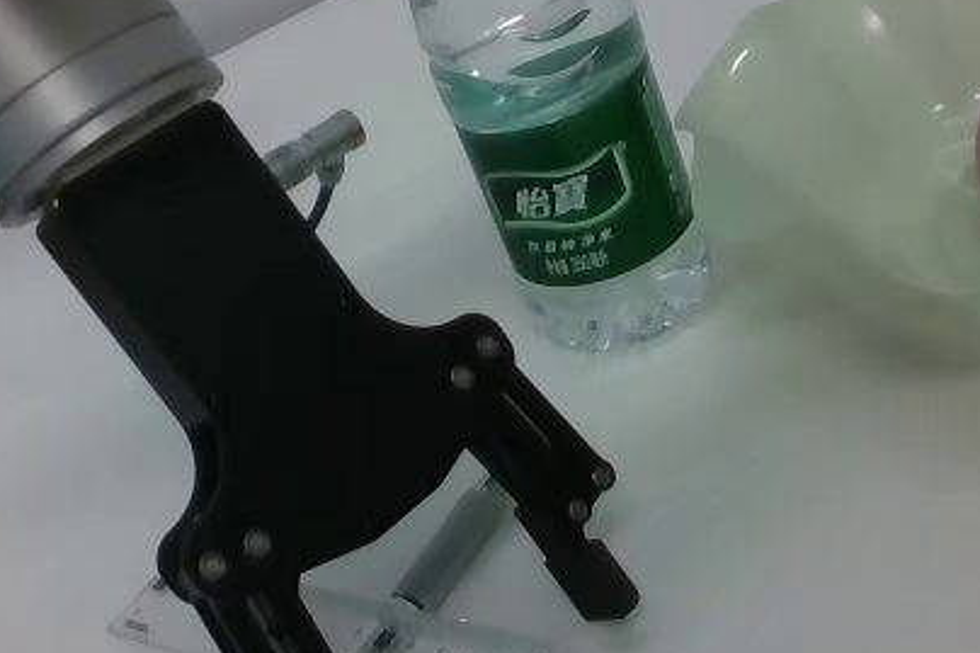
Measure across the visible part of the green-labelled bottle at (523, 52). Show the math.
Real size ≈ 5.7 cm
Opposite edges: (436, 82), (636, 15)
Size in the image = √((636 − 436)² + (82 − 15)²) = 211 px
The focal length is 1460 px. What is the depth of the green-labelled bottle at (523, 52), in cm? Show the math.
Depth = focal length × real size / size in the image = 1460 × 5.7 / 211 = 39.4 cm
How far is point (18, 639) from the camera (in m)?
0.434
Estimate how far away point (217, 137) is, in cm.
27.7
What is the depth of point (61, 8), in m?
0.259
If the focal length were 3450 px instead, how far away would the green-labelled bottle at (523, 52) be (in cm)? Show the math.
Depth = focal length × real size / size in the image = 3450 × 5.7 / 211 = 93.2 cm
